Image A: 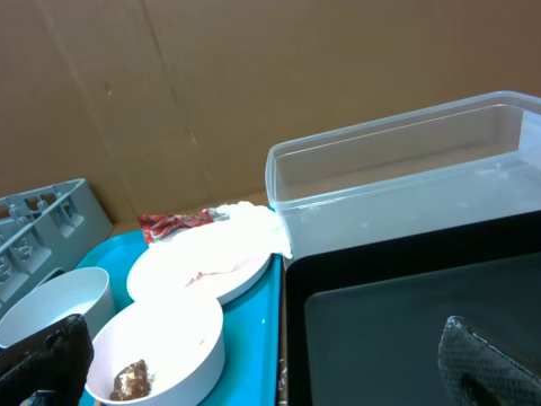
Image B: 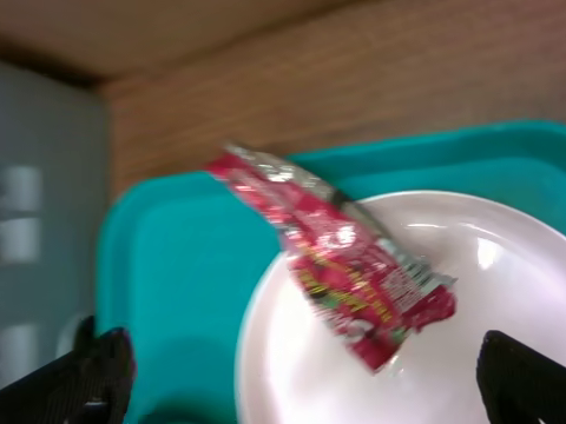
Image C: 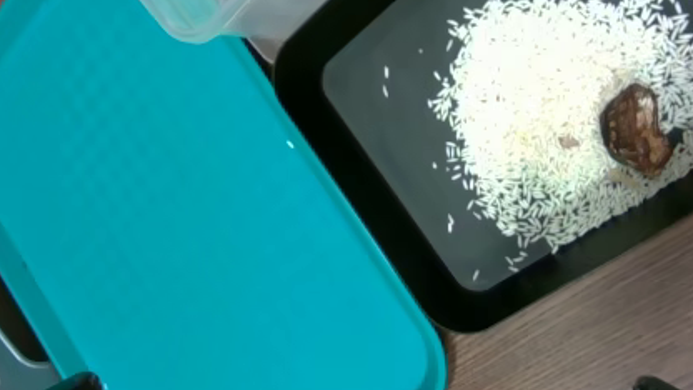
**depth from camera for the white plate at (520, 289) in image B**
6.8 in or so.

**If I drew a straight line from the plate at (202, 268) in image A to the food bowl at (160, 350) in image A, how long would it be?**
Just about 5.2 in.

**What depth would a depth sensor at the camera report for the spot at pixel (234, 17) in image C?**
The spot at pixel (234, 17) in image C sits about 9.4 in away.

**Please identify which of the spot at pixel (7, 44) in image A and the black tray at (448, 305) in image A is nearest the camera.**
That's the black tray at (448, 305) in image A.

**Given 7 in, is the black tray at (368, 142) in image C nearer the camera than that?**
no

